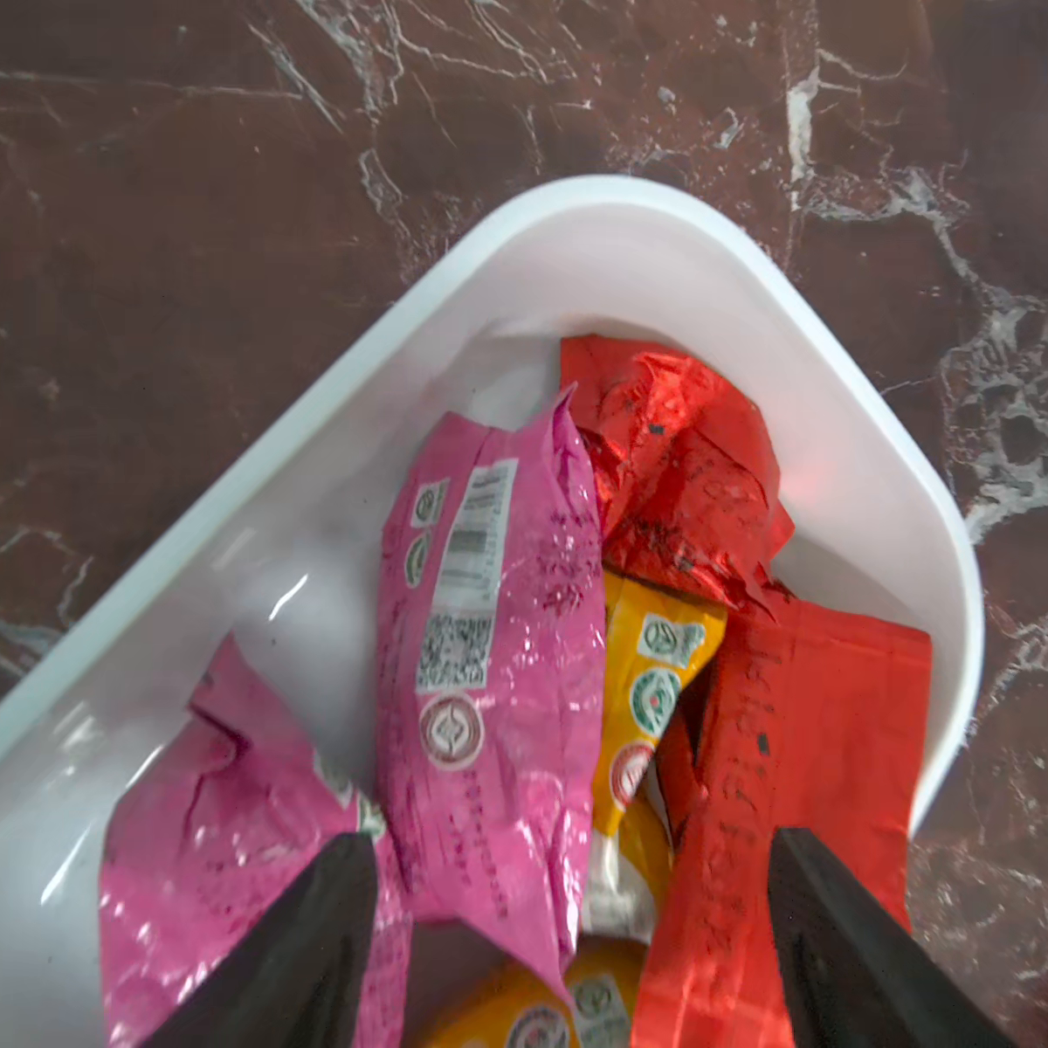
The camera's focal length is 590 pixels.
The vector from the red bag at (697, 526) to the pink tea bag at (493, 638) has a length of 5.8 centimetres.
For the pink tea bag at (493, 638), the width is 5.2 centimetres.
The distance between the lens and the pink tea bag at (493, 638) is 12.8 centimetres.
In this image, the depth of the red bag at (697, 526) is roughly 15.0 centimetres.
